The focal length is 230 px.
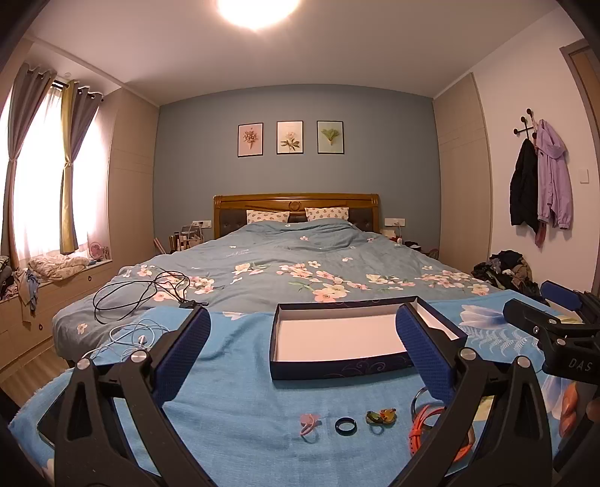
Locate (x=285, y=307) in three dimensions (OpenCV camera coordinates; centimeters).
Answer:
(-3.3, 12.9, 44.1)

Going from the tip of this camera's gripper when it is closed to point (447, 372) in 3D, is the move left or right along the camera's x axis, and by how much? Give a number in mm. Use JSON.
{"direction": "right", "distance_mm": 50}

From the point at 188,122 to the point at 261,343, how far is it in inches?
116.38

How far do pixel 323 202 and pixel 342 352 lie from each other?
2161 mm

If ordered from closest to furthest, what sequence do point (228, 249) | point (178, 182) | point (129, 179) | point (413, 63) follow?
point (228, 249)
point (413, 63)
point (129, 179)
point (178, 182)

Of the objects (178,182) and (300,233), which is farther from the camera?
(178,182)

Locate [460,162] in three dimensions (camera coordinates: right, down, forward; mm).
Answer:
(1711, -859, 1964)

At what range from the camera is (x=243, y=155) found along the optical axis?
2431 mm

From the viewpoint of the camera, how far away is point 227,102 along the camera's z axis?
2.334m

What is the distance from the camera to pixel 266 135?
7.857 ft

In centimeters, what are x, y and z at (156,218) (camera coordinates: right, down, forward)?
(-189.6, -29.4, 255.5)

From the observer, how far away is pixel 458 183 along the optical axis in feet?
6.749

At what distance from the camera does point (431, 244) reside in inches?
100.61

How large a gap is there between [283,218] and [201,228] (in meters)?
1.028

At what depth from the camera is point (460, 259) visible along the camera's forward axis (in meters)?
2.090

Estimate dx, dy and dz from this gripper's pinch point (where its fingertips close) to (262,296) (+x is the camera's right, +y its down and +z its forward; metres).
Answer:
(-0.120, 0.128, 0.540)

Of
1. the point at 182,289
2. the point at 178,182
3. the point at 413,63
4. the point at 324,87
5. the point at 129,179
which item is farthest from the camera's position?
the point at 178,182

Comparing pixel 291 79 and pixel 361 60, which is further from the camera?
pixel 291 79

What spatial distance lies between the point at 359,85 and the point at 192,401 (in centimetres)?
305.4

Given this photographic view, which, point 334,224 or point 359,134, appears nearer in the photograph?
point 334,224

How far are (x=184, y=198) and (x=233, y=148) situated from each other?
85.2 centimetres

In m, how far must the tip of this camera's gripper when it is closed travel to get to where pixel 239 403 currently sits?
0.186

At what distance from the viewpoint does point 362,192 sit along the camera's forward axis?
2.470m

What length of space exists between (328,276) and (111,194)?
2312mm

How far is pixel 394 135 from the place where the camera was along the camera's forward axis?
7.742 ft

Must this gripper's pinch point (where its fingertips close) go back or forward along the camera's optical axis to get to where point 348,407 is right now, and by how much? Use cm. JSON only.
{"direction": "forward", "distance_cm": 7.9}

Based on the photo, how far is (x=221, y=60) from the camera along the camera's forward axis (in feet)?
5.423
